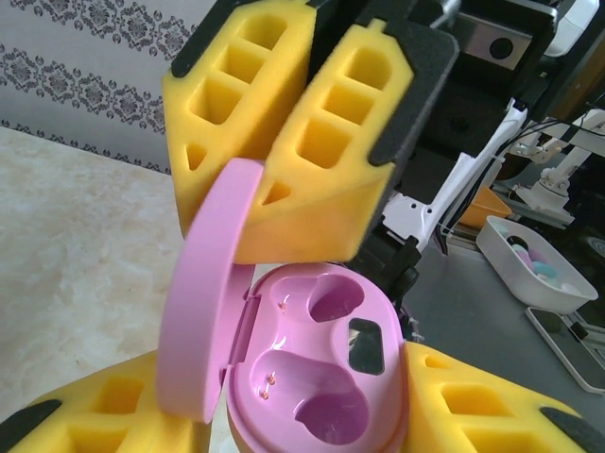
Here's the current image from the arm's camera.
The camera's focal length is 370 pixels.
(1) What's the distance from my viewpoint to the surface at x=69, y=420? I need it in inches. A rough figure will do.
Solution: 2 inches.
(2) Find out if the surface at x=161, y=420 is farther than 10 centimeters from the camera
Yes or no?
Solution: No.
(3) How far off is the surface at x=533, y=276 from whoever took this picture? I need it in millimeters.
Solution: 684 millimeters.
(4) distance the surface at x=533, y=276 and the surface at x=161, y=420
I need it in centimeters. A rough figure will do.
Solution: 78 centimeters.
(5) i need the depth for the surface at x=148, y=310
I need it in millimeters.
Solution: 415 millimeters.
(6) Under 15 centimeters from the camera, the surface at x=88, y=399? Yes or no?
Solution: Yes.
